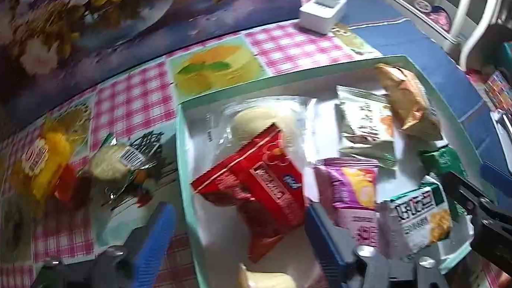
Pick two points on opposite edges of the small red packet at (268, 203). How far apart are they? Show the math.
Actual span ≈ 6.8 cm
Edge pixels: (233, 153), (289, 232)
Apparent span = √((289 − 233)² + (232 − 153)²) = 97 px
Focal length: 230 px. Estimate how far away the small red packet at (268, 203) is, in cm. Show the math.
Distance = focal length × actual span / apparent span = 230 × 6.8 / 97 = 16.1 cm
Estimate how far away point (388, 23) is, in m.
0.321
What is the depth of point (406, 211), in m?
0.141
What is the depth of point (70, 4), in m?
0.225
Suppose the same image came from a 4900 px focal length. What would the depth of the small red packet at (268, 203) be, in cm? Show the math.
Distance = focal length × actual span / apparent span = 4900 × 6.8 / 97 = 343.5 cm
